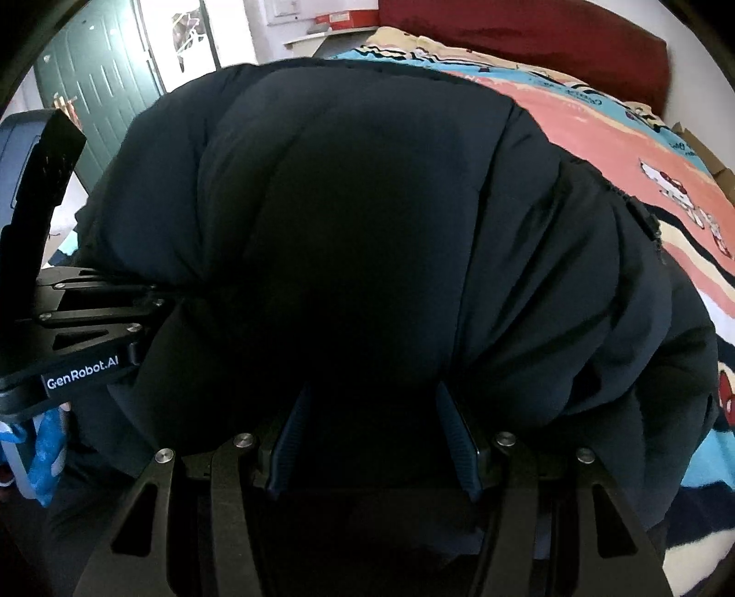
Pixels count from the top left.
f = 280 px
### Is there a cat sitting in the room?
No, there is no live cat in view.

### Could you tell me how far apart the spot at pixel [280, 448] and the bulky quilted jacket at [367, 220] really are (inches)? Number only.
3.2

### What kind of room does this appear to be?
A bedroom

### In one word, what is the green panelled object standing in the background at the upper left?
Door

